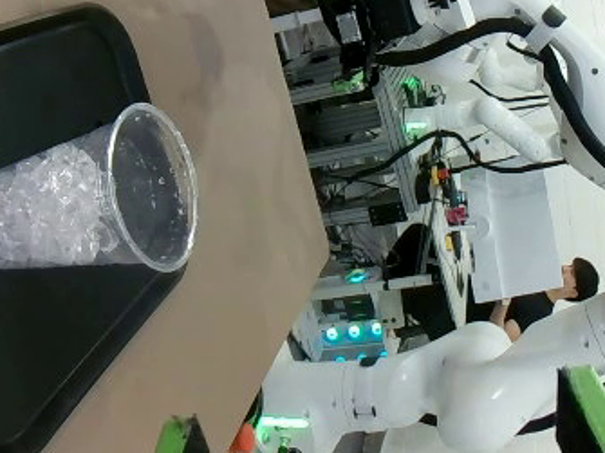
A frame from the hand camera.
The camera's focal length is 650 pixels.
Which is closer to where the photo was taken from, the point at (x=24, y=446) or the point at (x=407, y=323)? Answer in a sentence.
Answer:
The closer one is the point at (x=24, y=446).
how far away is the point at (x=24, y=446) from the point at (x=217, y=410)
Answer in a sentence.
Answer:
My estimate is 291 millimetres.
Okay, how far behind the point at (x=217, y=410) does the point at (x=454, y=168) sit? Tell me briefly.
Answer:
2370 millimetres.
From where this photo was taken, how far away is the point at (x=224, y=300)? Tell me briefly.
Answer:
Close to 723 millimetres.
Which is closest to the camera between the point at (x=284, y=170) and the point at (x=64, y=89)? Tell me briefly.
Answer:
The point at (x=64, y=89), by the look of it.
